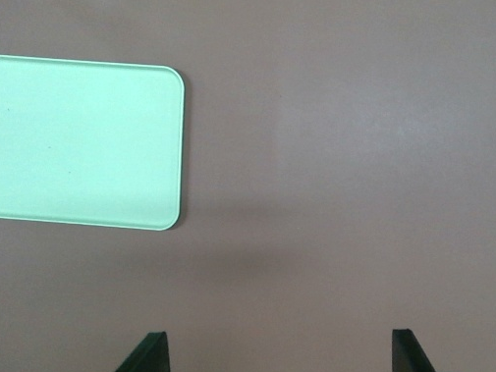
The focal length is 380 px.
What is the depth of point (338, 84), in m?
0.604
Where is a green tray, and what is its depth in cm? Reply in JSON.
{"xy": [85, 132], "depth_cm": 62.1}
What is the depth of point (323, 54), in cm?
60.0
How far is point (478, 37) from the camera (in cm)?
58.9
